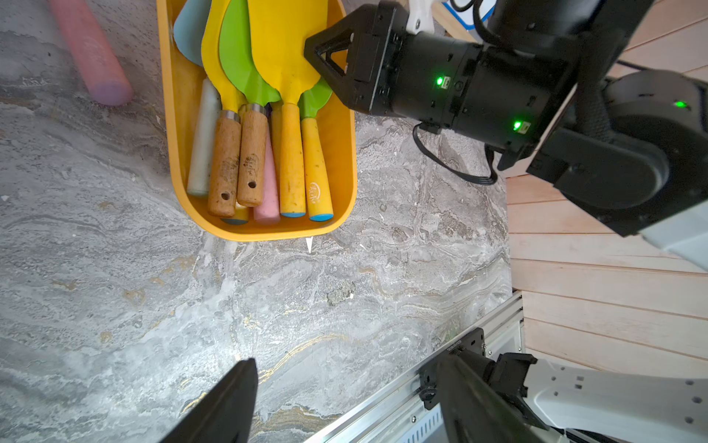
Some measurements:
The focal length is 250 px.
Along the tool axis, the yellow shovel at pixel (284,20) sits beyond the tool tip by 0.210 metres.
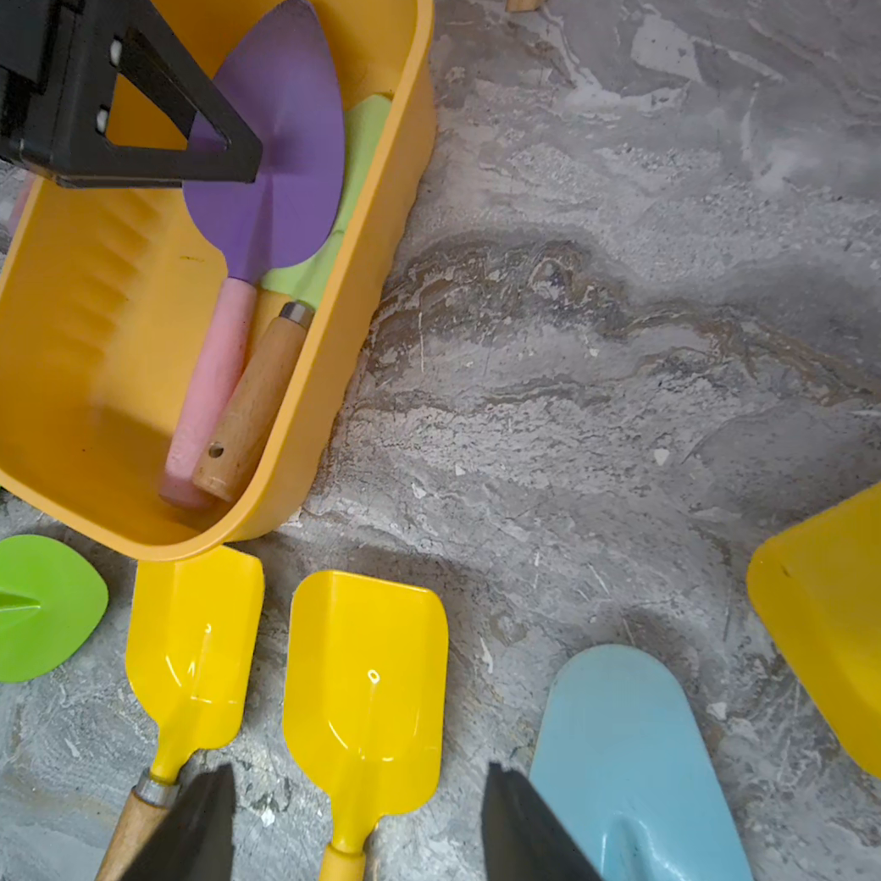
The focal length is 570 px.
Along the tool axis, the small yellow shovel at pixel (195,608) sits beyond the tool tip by 0.149 metres.
